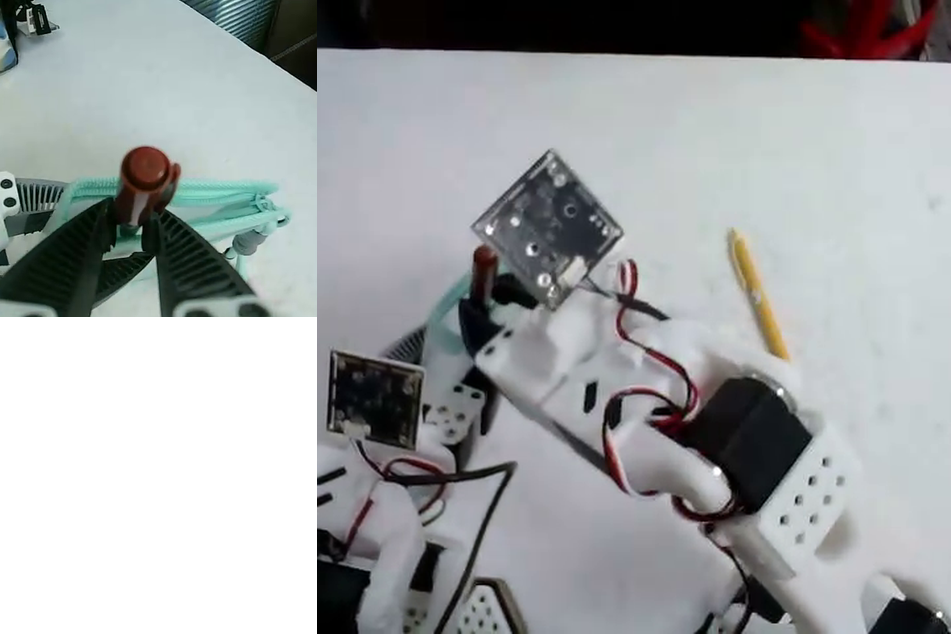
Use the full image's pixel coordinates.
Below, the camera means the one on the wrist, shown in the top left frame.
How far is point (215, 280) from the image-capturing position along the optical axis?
0.093 meters

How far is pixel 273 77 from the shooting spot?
0.518 metres

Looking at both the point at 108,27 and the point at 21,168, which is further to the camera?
the point at 108,27

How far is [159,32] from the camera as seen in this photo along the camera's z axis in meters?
0.547

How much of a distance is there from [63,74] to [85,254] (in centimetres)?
41.5

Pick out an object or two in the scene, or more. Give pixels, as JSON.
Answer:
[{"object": "red-capped marker", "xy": [145, 173]}]

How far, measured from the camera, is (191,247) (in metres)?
0.106

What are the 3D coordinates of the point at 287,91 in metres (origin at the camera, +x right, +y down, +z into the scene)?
(0.186, -0.098, 0.505)

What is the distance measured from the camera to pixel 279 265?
14.54 inches

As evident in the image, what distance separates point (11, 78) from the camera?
0.450 meters

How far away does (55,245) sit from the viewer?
0.331ft

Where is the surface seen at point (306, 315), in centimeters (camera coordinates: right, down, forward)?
(14.4, 15.4, 34.5)

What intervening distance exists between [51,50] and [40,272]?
0.465 metres

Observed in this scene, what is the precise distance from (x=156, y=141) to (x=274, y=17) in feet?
2.711

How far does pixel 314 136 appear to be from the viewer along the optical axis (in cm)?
46.7

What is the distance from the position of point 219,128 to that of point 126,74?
15.6cm

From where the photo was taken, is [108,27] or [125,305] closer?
[125,305]
